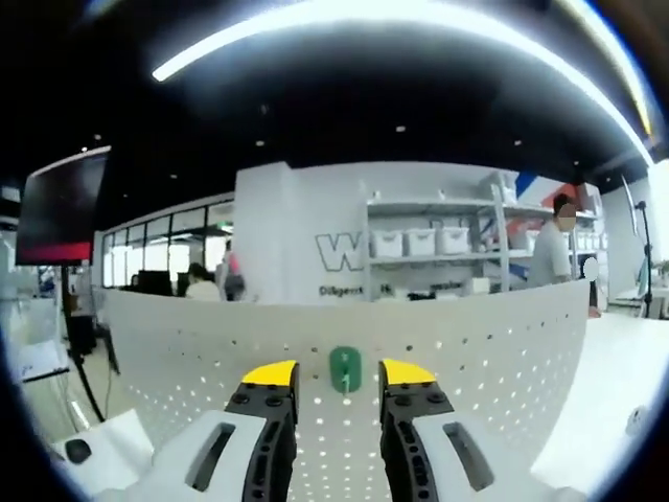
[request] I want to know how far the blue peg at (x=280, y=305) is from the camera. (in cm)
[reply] I don't see the blue peg anywhere in the frame.
[request] Is the surface at (x=508, y=328) at less than 10 centimeters from the camera?
[reply] No.
[request] Does this frame include the pegboard?
[reply] Yes.
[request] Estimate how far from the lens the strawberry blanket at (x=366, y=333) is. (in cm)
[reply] I'd need a view that shows the strawberry blanket, and this one doesn't.
[request] Find the distance between the surface at (x=402, y=85) and the camera. (in cm)
[reply] About 153.7 centimeters.
